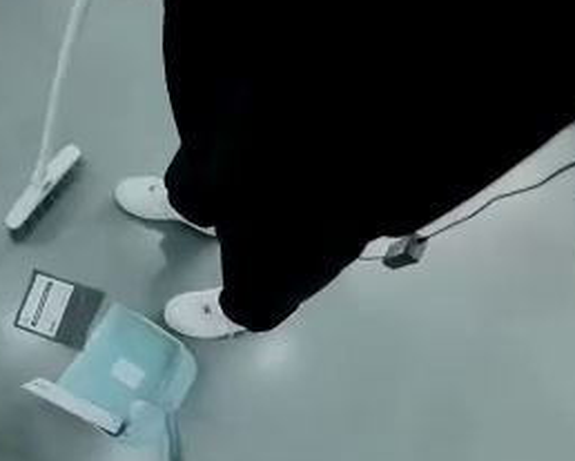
[request] Distance of the spot at (36,188) relative to the dustpan at (128,370), in centimetres? Answer in a sentence.
[reply] As the crow flies, the dustpan at (128,370) to the spot at (36,188) is 47.0 cm.
